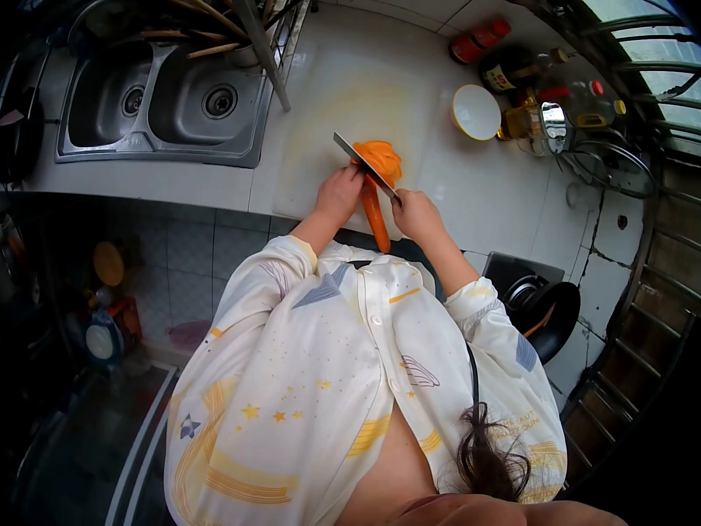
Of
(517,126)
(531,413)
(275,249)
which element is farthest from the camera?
(517,126)

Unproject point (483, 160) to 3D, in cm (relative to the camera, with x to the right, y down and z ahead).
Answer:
(33.7, -25.9, 58.5)

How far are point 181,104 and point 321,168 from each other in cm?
46.7

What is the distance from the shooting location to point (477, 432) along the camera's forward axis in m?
0.178

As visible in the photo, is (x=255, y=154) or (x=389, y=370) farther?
(x=255, y=154)

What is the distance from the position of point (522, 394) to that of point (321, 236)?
37.1cm

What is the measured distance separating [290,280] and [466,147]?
52.3 cm

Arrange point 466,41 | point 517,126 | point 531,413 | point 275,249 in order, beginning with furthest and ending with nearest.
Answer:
1. point 517,126
2. point 466,41
3. point 275,249
4. point 531,413

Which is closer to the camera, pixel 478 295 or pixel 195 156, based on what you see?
pixel 478 295

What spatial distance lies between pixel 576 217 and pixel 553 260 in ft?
0.595

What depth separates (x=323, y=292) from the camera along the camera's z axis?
29.4 centimetres

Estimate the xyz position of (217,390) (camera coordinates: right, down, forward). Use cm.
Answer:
(-10.5, 10.2, 17.7)

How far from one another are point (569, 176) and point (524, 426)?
2.640 ft

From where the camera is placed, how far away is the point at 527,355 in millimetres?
295

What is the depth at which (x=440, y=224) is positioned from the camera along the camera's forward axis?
420 millimetres

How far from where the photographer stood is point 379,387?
0.745 ft

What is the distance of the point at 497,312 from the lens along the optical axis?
0.369 meters

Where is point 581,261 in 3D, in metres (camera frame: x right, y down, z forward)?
(0.836, -0.002, 0.702)

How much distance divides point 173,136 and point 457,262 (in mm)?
752

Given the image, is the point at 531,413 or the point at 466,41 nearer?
the point at 531,413

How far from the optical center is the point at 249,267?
34.0 cm

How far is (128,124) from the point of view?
0.539 metres

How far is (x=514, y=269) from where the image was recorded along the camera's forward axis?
717 millimetres
